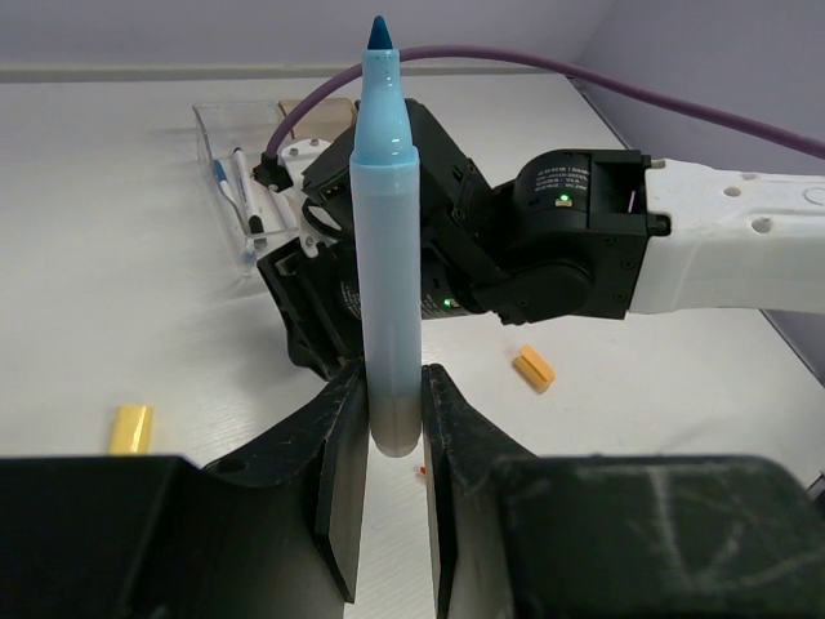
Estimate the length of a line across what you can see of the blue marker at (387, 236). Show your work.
Actual span ~ 1.4 cm
Endpoints: (356, 238), (419, 234)
Span in pixels = sqrt((419 - 356)**2 + (238 - 234)**2) = 63 px
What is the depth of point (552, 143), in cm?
74.4
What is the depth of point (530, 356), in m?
0.501
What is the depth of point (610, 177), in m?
0.243
